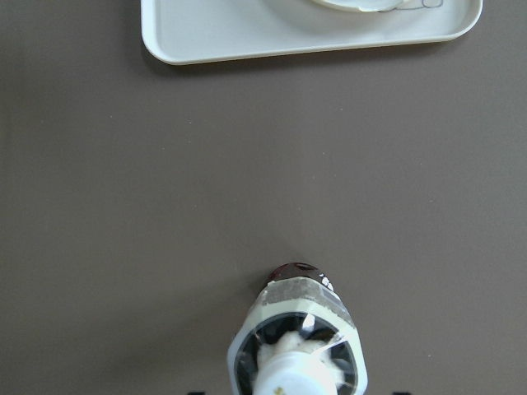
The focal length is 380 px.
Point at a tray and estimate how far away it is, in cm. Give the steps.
Position in the image: (185, 32)
Opposite edges: (142, 32), (466, 32)
Apparent span = 466 - 142 = 324 px
Actual span ≈ 29.2 cm
Depth = focal length · actual span / apparent span = 380 · 29.2 / 324 = 34.2 cm
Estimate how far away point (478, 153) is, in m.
0.333
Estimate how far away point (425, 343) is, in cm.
32.4
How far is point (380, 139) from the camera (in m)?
0.341
